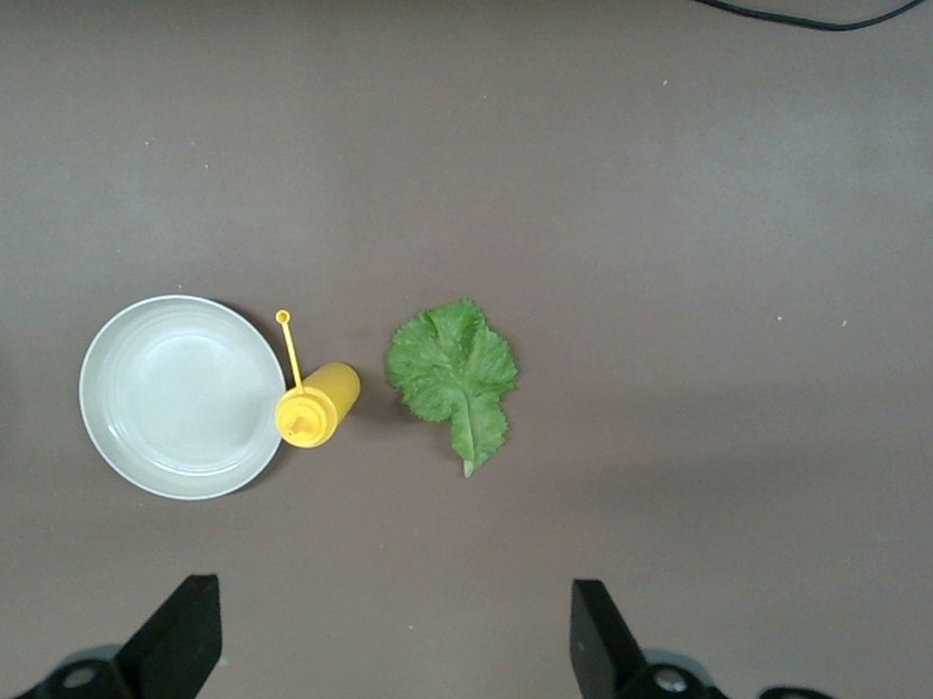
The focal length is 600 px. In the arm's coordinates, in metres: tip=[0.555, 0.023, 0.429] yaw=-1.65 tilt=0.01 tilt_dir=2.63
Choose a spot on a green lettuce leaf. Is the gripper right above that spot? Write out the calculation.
Green lettuce leaf: pixel (453, 368)
Going straight down, the gripper lands at: (427, 383)
Error right in the image ≈ 0.024 m
Error up in the image ≈ 0.014 m
Image right, in the arm's axes = (cos(yaw), sin(yaw)) = (cos(-1.65), sin(-1.65)) = (-0.079, -0.997)
Image up, in the arm's axes = (-sin(yaw), cos(yaw)) = (0.997, -0.079)
Move = error right × image right + error up × image up = 0.024 × (-0.079, -0.997) + 0.014 × (0.997, -0.079) = (0.012, -0.025) m
Target = tip + move = (0.555, 0.023) + (0.012, -0.025) = (0.567, -0.002) m
Distance to move = √(0.012² + (-0.025)²) = 0.028 m
Lined up (within 0.02 m)? 0.028 ≥ 0.02, so no
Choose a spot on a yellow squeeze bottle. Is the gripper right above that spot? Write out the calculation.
Yellow squeeze bottle: pixel (310, 411)
Going straight down, the gripper lands at: (427, 383)
Error right in the image ≈ -0.083 m
Error up in the image ≈ -0.001 m
Image right, in the arm's axes = (cos(yaw), sin(yaw)) = (cos(-1.65), sin(-1.65)) = (-0.079, -0.997)
Image up, in the arm's axes = (-sin(yaw), cos(yaw)) = (0.997, -0.079)
Move = error right × image right + error up × image up = -0.083 × (-0.079, -0.997) + (-0.001) × (0.997, -0.079) = (0.006, 0.083) m
Target = tip + move = (0.555, 0.023) + (0.006, 0.083) = (0.561, 0.106) m
Distance to move = √(0.006² + 0.083²) = 0.083 m
Lined up (within 0.02 m)? 0.083 ≥ 0.02, so no
